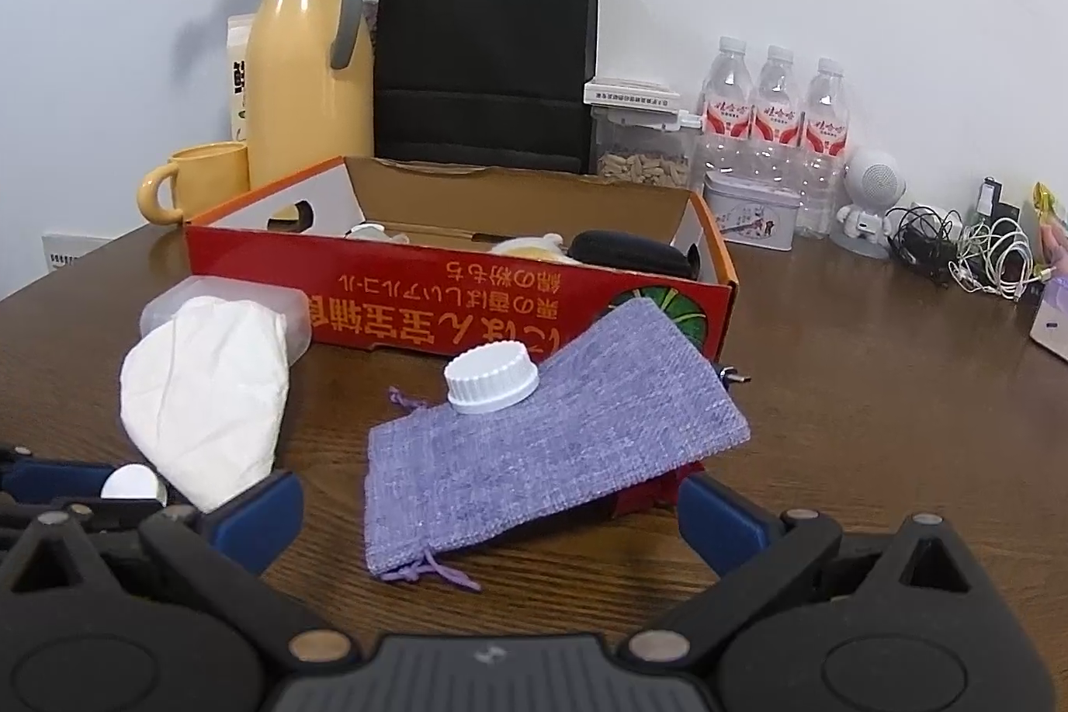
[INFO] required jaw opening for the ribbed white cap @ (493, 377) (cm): 3.8
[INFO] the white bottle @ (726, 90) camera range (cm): 59.9
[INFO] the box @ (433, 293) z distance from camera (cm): 30.2
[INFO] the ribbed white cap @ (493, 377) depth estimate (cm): 23.6
